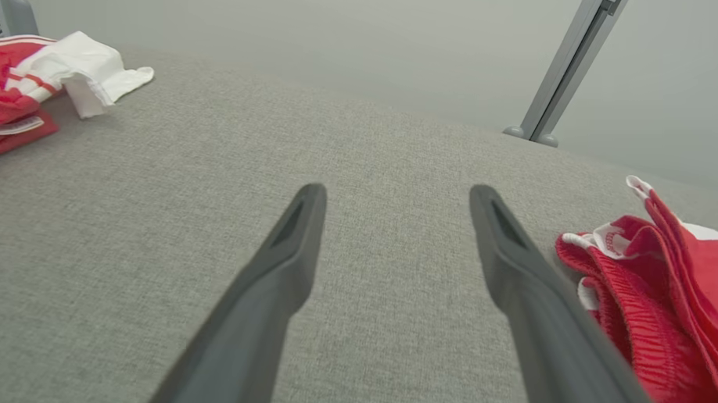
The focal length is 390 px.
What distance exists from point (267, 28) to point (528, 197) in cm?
55.7

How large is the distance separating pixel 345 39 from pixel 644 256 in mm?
576

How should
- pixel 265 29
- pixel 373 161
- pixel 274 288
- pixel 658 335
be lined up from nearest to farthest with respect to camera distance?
pixel 274 288, pixel 658 335, pixel 373 161, pixel 265 29

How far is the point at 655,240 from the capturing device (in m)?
0.186

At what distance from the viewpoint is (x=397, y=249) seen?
0.240 meters

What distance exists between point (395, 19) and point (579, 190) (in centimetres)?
42.5

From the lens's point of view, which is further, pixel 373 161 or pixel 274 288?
pixel 373 161

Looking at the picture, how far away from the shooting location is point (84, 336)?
0.186 meters

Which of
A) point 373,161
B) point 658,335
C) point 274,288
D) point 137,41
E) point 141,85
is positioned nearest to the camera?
point 274,288

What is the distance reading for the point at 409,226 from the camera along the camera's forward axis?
10.07 inches

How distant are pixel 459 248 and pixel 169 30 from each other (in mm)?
708

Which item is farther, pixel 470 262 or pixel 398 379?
pixel 470 262

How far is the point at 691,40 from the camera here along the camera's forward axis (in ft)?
1.674

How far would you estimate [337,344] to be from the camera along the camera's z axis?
0.193 m

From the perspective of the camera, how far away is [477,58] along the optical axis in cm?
60.8

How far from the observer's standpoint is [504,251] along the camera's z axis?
0.249ft

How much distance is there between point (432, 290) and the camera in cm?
22.1

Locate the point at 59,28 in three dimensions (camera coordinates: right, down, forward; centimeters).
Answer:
(-57.5, -33.3, 75.9)

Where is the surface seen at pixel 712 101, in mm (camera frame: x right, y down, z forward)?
(604, -169, 559)

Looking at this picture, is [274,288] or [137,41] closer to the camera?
[274,288]

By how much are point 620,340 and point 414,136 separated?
0.231 meters

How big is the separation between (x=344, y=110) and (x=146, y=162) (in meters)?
0.177

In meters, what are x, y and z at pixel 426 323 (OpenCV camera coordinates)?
(0.036, 0.065, 0.206)
